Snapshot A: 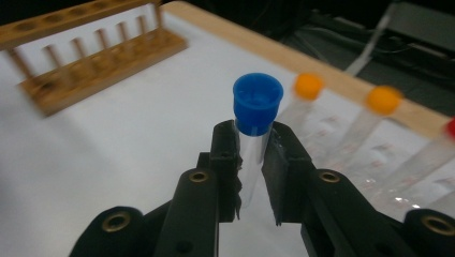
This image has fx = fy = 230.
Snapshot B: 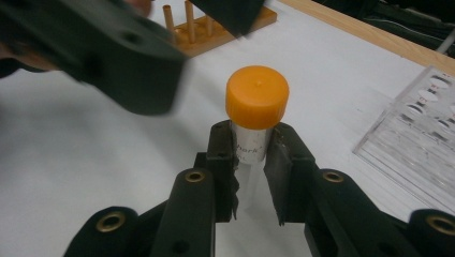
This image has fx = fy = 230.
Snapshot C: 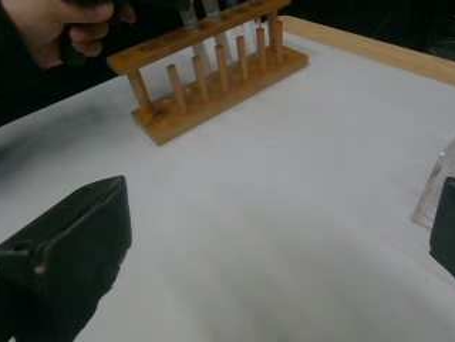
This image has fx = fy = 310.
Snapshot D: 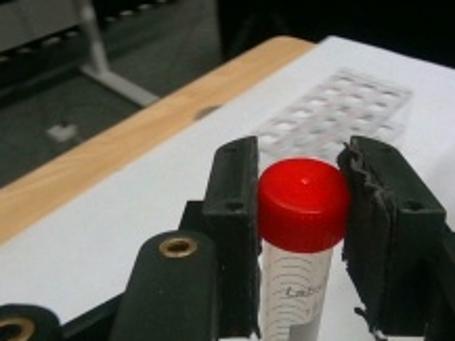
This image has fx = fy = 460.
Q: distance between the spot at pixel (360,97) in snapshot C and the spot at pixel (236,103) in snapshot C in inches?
They're about 5.9 inches apart.

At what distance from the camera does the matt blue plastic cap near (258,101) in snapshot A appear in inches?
2.7 inches, roughly.

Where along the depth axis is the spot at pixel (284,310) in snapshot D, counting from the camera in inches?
The camera is 4.4 inches from the spot at pixel (284,310) in snapshot D.

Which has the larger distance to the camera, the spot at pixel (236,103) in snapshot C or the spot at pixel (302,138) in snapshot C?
The farther one is the spot at pixel (236,103) in snapshot C.

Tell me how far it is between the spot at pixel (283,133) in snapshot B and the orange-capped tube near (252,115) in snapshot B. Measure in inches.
Roughly 1.1 inches in a straight line.

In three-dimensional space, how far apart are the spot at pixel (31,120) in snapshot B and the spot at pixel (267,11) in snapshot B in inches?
Roughly 14.6 inches in a straight line.

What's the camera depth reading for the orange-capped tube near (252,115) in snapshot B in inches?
It's roughly 2.4 inches from the lens.

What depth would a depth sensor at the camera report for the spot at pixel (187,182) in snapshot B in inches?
It's roughly 2.6 inches from the lens.

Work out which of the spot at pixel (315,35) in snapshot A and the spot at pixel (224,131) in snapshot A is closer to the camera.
The spot at pixel (224,131) in snapshot A is closer.

